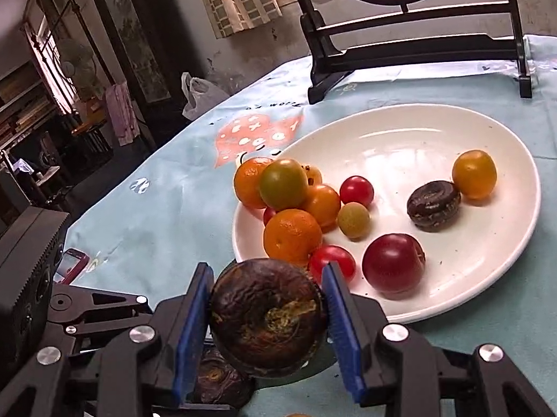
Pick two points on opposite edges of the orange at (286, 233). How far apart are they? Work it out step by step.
Actual size ≈ 4.2 cm
Opposite edges: (265, 227), (320, 244)
Apparent size = √((320 - 265)² + (244 - 227)²) = 58 px
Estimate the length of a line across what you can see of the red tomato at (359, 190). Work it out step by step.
Actual size ≈ 2.9 cm
Opposite edges: (340, 187), (374, 194)
Apparent size = √((374 - 340)² + (194 - 187)²) = 35 px
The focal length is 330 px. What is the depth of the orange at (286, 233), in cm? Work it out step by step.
Depth = focal length · actual size / apparent size = 330 · 4.2 / 58 = 23.9 cm
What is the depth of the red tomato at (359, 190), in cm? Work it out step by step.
Depth = focal length · actual size / apparent size = 330 · 2.9 / 35 = 27.3 cm
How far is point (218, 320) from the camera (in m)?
0.097
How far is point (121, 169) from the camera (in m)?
2.010
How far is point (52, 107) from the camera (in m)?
3.694
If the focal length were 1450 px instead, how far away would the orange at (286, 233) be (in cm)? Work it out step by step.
Depth = focal length · actual size / apparent size = 1450 · 4.2 / 58 = 105.0 cm
